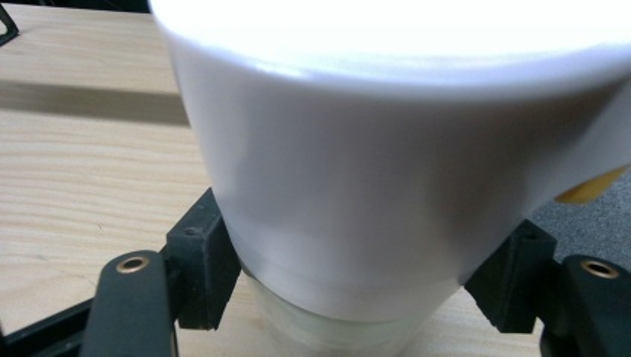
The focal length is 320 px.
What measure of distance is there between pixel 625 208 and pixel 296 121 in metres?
1.267

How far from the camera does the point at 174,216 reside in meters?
0.210

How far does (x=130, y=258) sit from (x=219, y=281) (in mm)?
21

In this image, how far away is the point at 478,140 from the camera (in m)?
0.039

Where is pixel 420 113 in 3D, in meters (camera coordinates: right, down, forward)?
(0.012, -0.007, 0.037)

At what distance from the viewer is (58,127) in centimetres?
26.7

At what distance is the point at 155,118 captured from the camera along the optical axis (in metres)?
0.275

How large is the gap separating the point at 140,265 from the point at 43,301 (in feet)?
0.535

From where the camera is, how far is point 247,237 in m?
0.067

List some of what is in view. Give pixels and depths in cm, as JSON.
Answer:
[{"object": "white cup", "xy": [387, 162], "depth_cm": 4.1}]

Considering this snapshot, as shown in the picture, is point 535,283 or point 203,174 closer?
point 535,283

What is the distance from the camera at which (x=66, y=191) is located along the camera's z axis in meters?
0.223

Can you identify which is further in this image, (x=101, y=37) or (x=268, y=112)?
(x=101, y=37)

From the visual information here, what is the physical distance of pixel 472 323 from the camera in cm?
16.7

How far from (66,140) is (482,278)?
0.995ft

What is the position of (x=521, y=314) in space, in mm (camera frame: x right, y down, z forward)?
(48, 32, 74)

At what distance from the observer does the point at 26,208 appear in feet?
0.699

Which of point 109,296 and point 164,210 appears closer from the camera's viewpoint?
point 109,296
